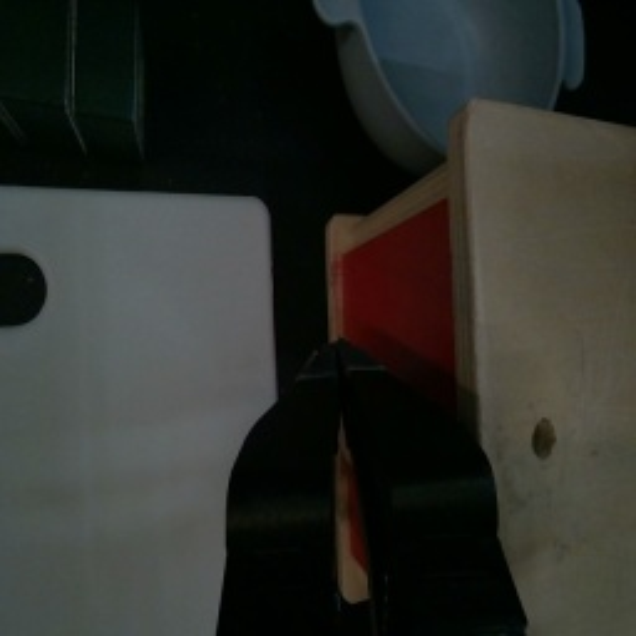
What's the 3D distance the bowl at 458,63 to pixel 202,398? Answer in a sentence.
I'd say 21.1 cm.
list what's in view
There's a white board with a hole in it, a pale wooden box-like object with a red panel, a pale blue-grey bowl, something dark green in the corner, and the black gripper fingers.
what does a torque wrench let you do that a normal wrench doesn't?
It lets you tighten a fastener to a set torque.
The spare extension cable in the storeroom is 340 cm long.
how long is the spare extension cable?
340 cm
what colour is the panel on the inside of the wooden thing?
The panel is red.
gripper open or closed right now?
It looks closed, with the fingertips touching.
